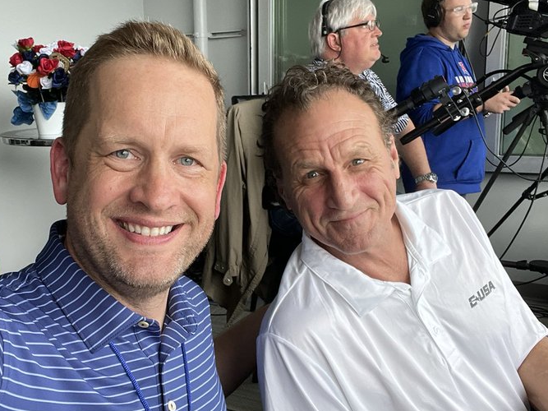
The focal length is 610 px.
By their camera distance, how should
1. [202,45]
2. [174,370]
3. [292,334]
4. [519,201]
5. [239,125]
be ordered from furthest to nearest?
[202,45], [519,201], [239,125], [292,334], [174,370]

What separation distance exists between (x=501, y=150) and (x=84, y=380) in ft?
11.8

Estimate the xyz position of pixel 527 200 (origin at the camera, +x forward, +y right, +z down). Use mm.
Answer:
(3902, 1535, -29)

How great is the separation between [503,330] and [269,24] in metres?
3.48

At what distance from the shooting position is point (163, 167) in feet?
2.69

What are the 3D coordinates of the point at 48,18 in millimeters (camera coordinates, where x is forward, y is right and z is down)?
(3795, -1431, -1181)

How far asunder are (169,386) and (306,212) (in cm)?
48

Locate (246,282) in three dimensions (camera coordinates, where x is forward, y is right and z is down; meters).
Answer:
(2.14, -0.10, 0.27)

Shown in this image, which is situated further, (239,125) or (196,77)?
(239,125)

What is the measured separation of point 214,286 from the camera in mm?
2172

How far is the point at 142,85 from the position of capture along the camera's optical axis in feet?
2.68

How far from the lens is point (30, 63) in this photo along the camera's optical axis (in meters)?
3.02

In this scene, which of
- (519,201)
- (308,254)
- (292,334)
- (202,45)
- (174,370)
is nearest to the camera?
(174,370)

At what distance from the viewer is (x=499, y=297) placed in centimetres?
122

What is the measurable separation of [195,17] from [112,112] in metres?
3.89

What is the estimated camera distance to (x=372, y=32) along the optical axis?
109 inches

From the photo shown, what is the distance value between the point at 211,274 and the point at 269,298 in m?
0.25

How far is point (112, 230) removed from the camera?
80 centimetres

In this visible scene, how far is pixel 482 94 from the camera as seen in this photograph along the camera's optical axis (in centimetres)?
188

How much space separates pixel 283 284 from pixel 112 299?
0.40m

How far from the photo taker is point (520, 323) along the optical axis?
1.24m

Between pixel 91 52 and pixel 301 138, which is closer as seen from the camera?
pixel 91 52

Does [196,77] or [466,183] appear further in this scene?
[466,183]
